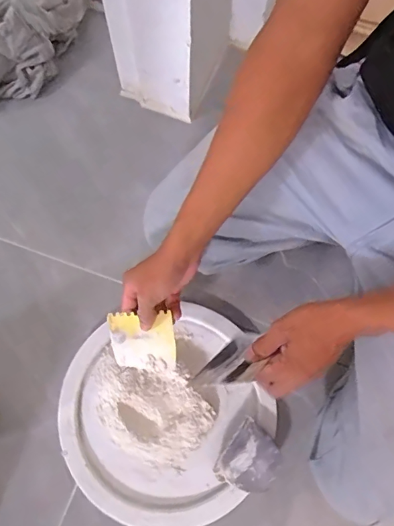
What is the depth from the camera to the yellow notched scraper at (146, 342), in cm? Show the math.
Opposite edges: (110, 339), (175, 339)
Real span parallel to the image plane ≈ 8.4 cm
Span in the image = 175 − 110 = 65 px
Focal length ≈ 420 px
Distance = focal length × real span / span in the image = 420 × 8.4 / 65 = 54.3 cm
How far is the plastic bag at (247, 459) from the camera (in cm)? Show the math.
Opposite edges: (257, 423), (219, 480)
Real span parallel to the image plane ≈ 9.1 cm
Span in the image = √((257 − 219)² + (480 − 423)²) = 69 px
Distance = focal length × real span / span in the image = 420 × 9.1 / 69 = 55.4 cm
